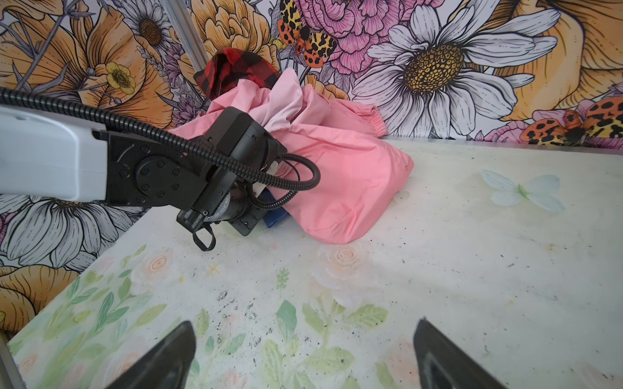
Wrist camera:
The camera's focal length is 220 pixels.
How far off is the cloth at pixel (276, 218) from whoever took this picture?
~17.2 in

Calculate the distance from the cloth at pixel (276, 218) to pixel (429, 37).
~16.9 in

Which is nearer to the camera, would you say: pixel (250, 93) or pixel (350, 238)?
pixel (350, 238)

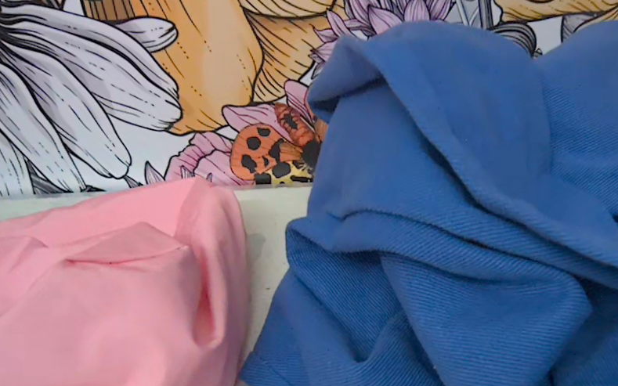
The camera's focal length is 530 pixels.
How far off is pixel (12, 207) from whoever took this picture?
~18.0 in

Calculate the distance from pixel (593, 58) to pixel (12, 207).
~16.4 in

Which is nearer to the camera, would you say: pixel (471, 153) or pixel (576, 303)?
pixel (576, 303)

